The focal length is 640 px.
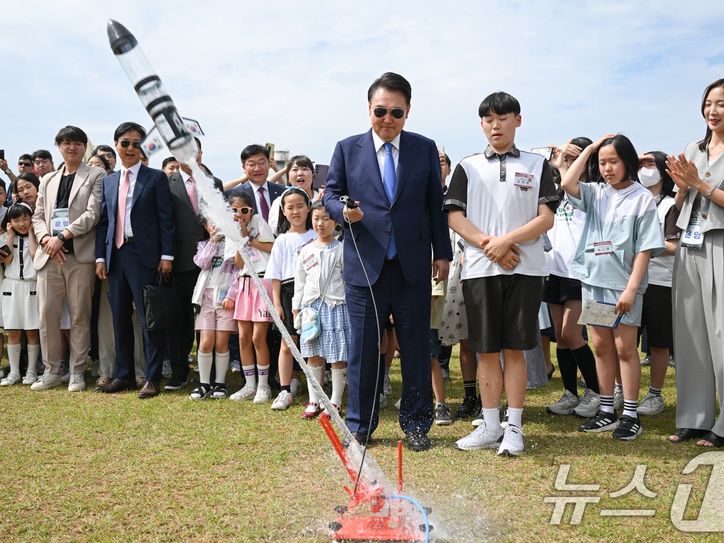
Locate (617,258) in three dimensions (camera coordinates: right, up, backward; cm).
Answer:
(178, 9, -444)

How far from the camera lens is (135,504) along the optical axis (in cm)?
330

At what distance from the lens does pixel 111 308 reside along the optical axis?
21.1ft

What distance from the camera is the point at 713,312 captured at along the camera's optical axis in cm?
416

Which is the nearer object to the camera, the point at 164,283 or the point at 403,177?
the point at 403,177

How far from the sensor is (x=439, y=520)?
2995 millimetres

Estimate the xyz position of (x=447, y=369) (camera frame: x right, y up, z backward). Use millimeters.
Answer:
(903, -1028, -6738)

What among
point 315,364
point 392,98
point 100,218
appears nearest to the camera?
point 392,98

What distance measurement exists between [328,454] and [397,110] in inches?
88.3

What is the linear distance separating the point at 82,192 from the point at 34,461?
3.19 m

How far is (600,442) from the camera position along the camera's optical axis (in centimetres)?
422

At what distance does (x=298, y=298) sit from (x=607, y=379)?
2482mm

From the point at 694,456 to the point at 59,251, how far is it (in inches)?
226

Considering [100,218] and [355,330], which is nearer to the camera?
[355,330]

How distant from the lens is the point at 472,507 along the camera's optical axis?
3148 millimetres

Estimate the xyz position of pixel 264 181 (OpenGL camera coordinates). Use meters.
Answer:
(-1.08, 1.00, -7.11)

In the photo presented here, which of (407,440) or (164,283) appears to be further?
(164,283)

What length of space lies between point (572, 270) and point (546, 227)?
29.1 inches

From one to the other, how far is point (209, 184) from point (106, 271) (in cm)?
346

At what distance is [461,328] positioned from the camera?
494 cm

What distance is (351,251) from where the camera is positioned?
4329 millimetres

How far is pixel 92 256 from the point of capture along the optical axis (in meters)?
6.41

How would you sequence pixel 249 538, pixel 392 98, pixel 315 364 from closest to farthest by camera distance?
pixel 249 538
pixel 392 98
pixel 315 364
